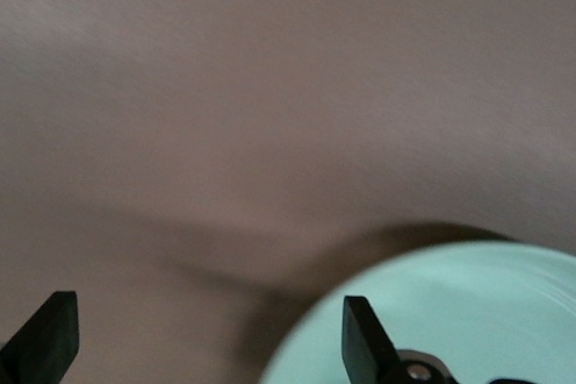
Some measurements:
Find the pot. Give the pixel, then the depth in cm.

This photo doesn't show any pot.

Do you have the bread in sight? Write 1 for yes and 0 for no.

0

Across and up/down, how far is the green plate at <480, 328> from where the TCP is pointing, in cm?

Right 12.0 cm; down 2.4 cm

